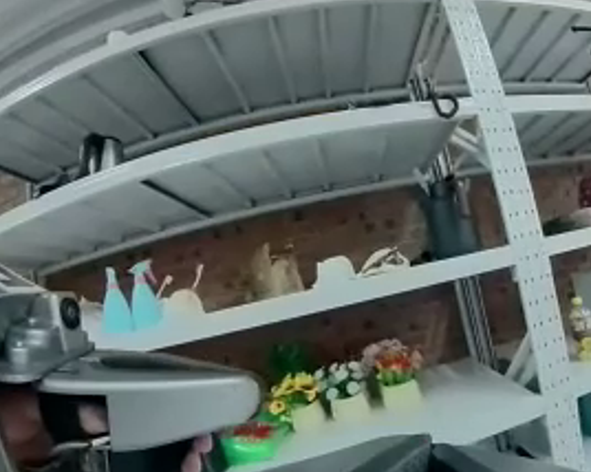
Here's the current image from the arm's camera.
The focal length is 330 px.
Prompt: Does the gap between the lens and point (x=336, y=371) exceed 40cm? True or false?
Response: True.

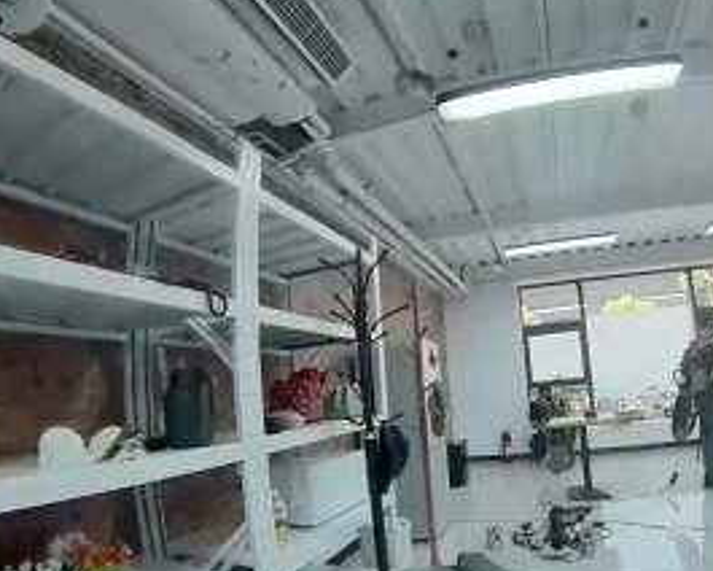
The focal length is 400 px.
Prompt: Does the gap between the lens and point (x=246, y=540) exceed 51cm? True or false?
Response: True.

